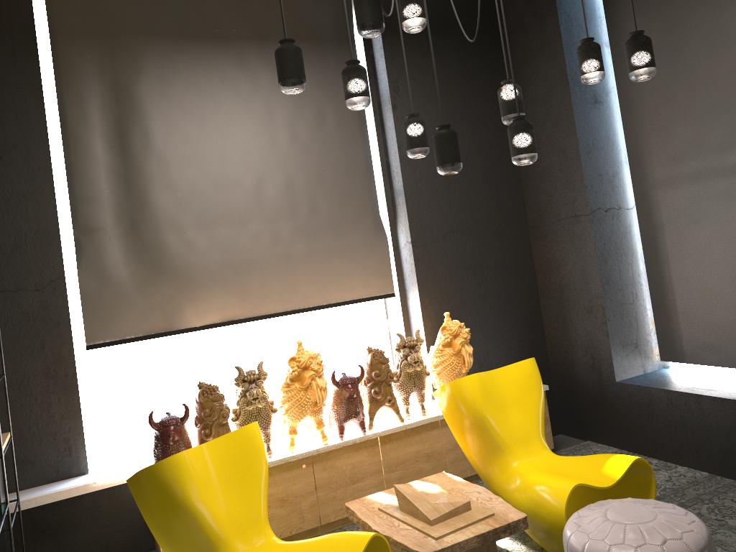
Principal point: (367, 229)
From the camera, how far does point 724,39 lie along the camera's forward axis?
3990mm

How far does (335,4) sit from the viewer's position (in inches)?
193

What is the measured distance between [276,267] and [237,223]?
1.34ft

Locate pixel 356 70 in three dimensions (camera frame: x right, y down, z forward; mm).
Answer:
(-53, -759, 3031)

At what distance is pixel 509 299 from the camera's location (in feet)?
16.6

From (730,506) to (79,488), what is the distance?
3647 mm

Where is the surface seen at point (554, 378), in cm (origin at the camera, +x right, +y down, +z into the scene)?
(150, 120, 512)

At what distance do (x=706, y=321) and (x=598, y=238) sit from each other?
89 cm

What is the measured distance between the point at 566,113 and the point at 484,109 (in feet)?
2.27

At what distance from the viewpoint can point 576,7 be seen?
473 cm

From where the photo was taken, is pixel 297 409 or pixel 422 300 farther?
pixel 422 300

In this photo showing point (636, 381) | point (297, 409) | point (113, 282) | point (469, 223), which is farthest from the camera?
point (469, 223)

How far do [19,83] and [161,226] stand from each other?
3.99ft

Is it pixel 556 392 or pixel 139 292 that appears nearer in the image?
pixel 139 292

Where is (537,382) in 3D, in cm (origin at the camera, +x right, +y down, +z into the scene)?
(100, 90, 375)

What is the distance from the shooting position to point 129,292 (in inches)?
160

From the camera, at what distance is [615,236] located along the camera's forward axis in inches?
184

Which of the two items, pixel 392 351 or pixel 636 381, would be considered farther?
pixel 392 351

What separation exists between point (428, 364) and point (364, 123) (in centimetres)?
189

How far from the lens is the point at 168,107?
4.28 m

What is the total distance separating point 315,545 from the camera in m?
2.82

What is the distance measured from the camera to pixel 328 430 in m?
4.21

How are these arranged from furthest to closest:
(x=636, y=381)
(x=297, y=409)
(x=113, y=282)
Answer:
(x=636, y=381) → (x=113, y=282) → (x=297, y=409)
